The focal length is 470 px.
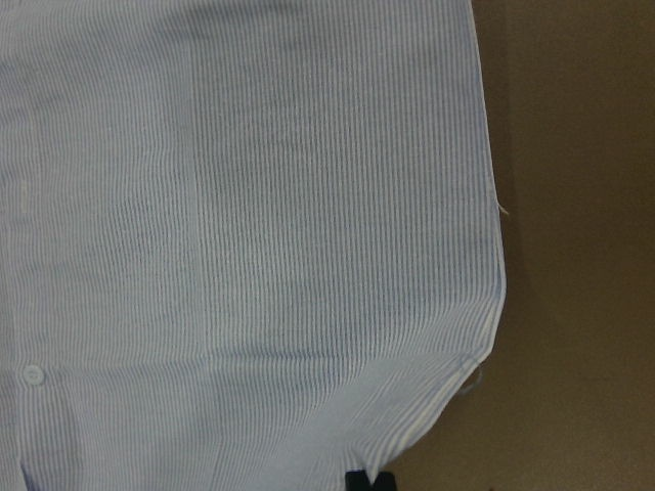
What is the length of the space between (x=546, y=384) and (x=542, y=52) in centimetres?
15.7

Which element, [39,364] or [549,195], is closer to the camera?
[549,195]

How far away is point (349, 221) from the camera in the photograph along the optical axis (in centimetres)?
24.3

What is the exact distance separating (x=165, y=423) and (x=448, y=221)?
0.195 m

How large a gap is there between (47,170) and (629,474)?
0.347 meters

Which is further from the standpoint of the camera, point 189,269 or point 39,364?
point 39,364

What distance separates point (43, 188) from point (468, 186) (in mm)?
242

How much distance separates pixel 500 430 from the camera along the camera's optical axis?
0.233 m

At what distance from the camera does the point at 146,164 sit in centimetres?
26.4

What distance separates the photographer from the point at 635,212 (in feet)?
0.706

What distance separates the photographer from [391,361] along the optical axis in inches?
9.20

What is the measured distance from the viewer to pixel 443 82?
0.229m

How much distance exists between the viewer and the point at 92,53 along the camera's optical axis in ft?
0.877

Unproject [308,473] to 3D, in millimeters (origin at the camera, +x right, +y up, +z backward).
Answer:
(-9, -98, -202)

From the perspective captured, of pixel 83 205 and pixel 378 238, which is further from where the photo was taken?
pixel 83 205

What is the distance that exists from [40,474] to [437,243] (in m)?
0.279

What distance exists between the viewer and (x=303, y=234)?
248 mm

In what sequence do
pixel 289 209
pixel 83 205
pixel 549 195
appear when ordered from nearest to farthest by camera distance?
pixel 549 195
pixel 289 209
pixel 83 205

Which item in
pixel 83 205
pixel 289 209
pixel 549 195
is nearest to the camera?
pixel 549 195

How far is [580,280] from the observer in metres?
0.222

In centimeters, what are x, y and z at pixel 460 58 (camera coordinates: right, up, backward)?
(6.3, 8.9, -22.7)

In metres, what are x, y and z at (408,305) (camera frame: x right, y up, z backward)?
(0.040, -0.031, -0.238)

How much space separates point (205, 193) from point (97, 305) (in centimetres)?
9.4
